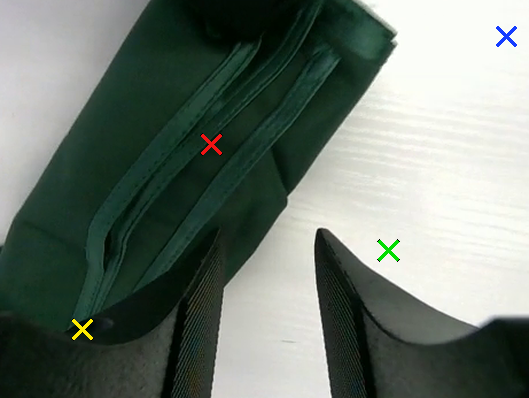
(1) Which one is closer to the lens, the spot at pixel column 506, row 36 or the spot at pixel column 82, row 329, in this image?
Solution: The spot at pixel column 82, row 329
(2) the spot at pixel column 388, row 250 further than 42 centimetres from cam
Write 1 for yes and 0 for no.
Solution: 0
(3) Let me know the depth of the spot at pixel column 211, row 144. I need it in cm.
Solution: 17.6 centimetres
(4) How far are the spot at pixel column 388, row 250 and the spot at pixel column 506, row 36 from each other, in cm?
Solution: 10.2 centimetres
